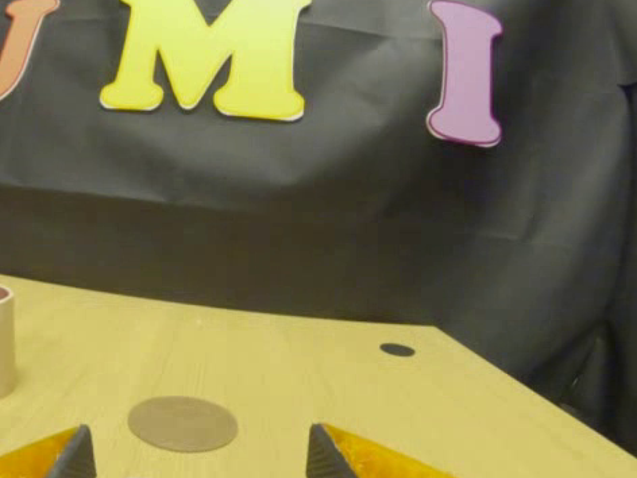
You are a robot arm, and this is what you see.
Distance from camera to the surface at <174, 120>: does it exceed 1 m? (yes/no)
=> no
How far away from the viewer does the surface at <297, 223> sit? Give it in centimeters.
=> 69.7 cm
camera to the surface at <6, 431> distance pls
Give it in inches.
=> 8.8 in
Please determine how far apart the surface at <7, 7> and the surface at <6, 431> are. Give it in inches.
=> 37.8 in
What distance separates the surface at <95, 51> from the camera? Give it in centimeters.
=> 65.9 cm
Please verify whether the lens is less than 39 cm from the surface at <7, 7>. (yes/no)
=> no
